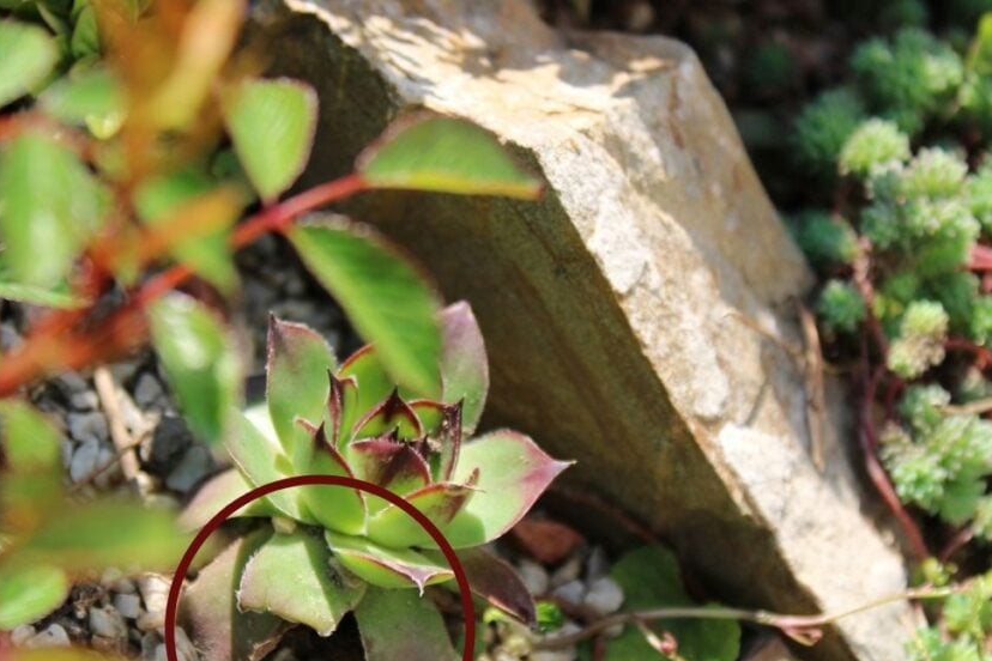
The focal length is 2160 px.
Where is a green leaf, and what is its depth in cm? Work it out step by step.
Pixel: (107, 539)
Edge pixels: (10, 552), (186, 534)
Size in the image = sqrt((186 - 10)^2 + (552 - 534)^2) = 177 px
Physical size: about 2.7 cm
Depth = focal length * physical size / size in the image = 2160 * 2.7 / 177 = 32.9 cm
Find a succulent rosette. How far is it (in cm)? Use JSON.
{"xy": [364, 527], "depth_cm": 46.8}
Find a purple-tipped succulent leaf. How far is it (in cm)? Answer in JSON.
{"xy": [407, 650], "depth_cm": 47.2}
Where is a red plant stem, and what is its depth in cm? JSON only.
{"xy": [106, 333], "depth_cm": 33.8}
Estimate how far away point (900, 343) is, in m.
0.552
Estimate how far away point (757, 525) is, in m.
0.528
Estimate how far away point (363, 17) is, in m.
0.527
